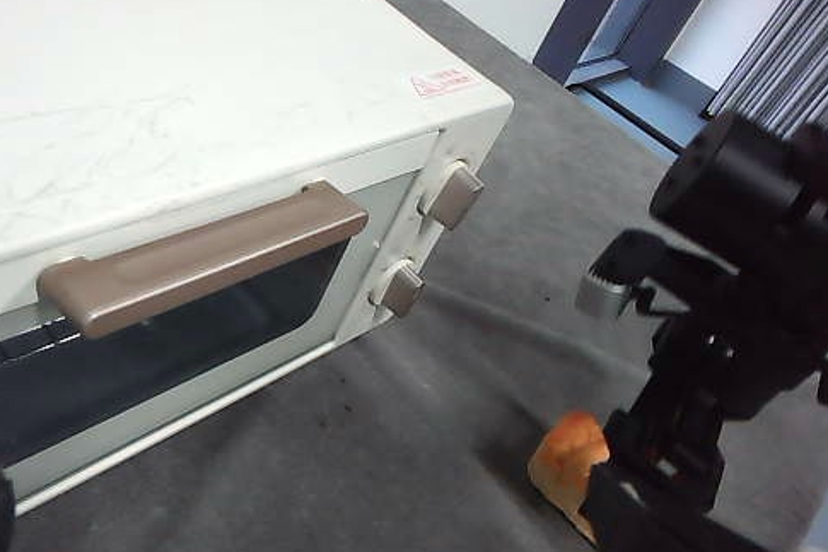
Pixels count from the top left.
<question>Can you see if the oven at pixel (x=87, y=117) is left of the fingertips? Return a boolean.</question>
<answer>True</answer>
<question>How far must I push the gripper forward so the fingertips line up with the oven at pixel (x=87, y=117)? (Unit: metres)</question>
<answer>0.187 metres.</answer>
